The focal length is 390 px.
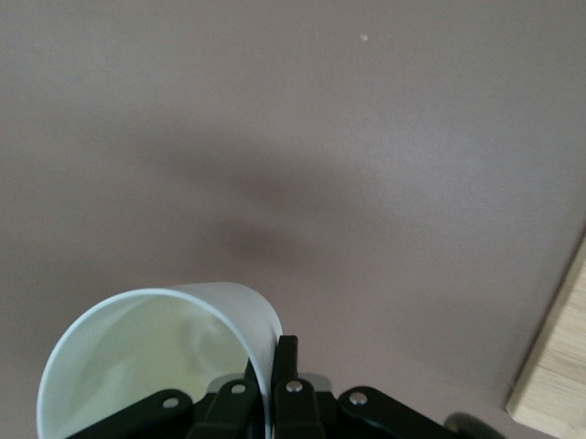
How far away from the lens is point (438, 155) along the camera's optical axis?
32.0 cm

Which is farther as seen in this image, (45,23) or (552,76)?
(45,23)

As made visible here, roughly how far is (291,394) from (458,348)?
0.28 m

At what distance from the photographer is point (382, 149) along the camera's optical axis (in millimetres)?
327

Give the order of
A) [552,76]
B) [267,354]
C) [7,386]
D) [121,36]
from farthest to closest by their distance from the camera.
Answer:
[7,386] > [121,36] > [552,76] > [267,354]

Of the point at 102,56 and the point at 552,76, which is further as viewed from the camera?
the point at 102,56

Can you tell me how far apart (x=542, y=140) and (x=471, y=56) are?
0.09 m

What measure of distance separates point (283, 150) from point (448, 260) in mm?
172

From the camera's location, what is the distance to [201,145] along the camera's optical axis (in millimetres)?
351

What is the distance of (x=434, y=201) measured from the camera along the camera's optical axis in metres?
0.33

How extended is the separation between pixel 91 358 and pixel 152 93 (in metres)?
0.26

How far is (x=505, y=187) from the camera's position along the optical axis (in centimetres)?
31.5

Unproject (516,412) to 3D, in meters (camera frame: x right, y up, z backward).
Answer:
(0.192, -0.166, -0.326)

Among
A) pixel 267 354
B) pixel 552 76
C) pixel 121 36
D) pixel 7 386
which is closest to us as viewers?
pixel 267 354

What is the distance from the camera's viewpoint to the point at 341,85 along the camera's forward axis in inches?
12.78

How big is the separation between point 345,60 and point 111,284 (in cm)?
30.6

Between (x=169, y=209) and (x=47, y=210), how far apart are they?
5.14 inches

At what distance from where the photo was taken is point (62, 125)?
0.37 metres

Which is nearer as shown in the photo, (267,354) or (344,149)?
(267,354)

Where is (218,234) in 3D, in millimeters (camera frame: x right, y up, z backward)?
(-69, -14, -360)

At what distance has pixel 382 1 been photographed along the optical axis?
0.31 m

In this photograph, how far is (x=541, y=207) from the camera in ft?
1.02

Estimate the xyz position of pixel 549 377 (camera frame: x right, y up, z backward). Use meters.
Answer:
(0.215, -0.133, -0.317)
